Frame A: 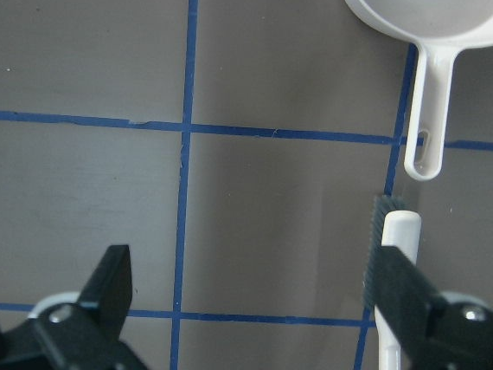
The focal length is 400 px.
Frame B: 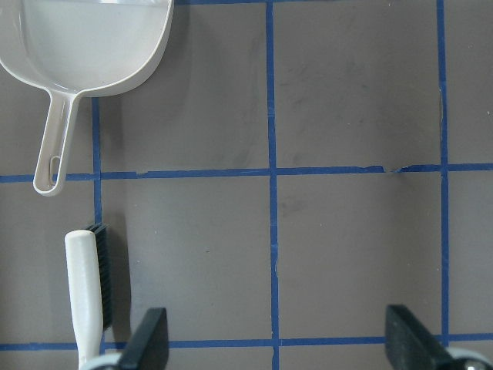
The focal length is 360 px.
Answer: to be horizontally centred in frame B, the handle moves right.
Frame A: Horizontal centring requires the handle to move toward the left.
